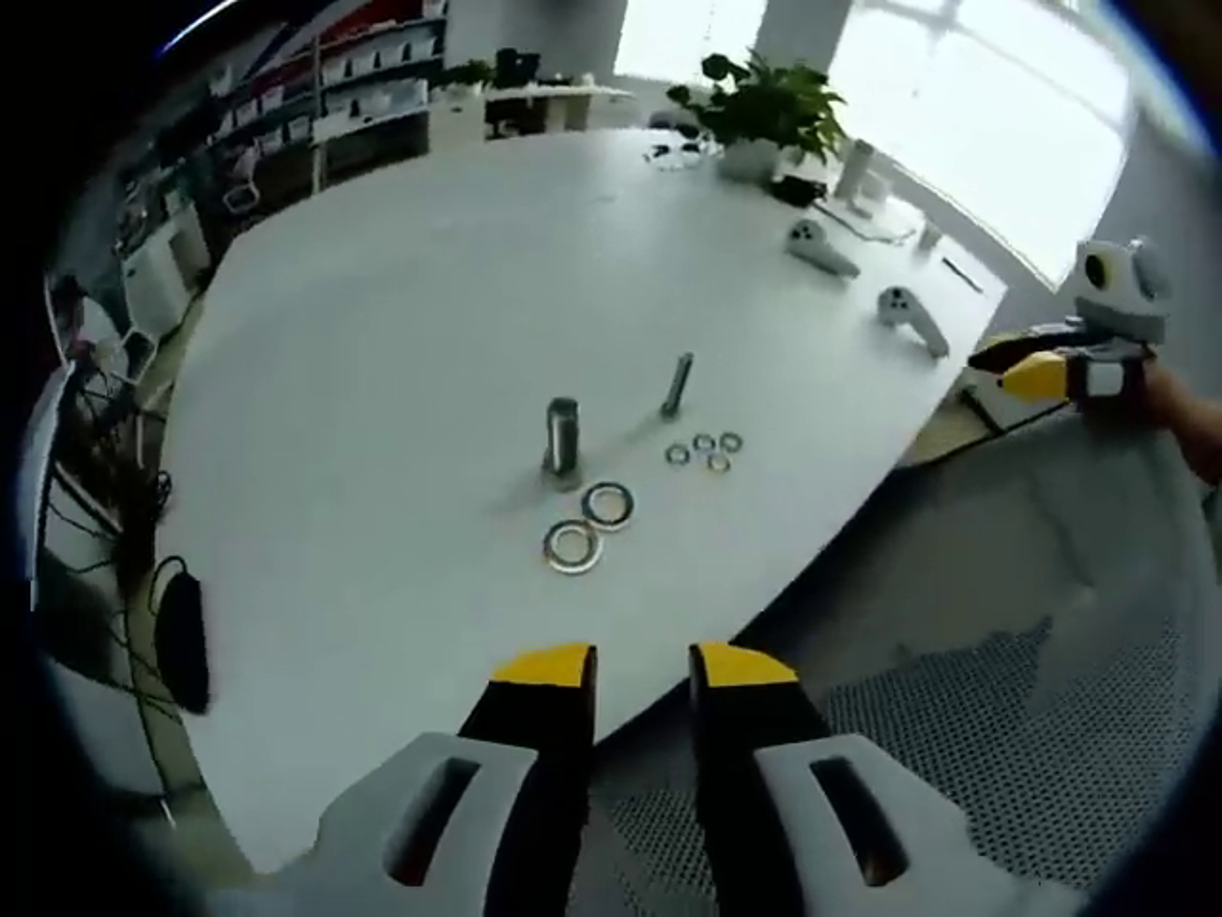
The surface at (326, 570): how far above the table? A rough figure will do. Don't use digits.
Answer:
Zero inches.
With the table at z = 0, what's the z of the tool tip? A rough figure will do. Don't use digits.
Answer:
Four inches.
